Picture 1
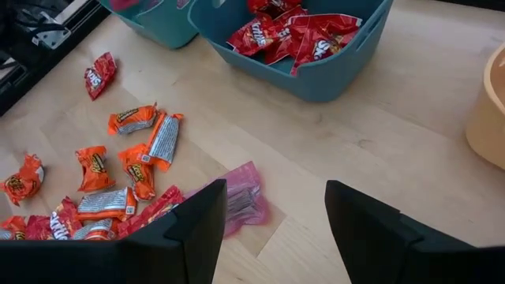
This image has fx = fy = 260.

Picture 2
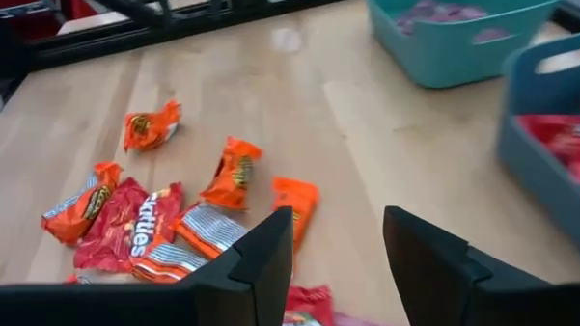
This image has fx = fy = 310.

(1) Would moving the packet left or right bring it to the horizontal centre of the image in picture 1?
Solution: right
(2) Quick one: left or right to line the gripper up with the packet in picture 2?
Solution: left
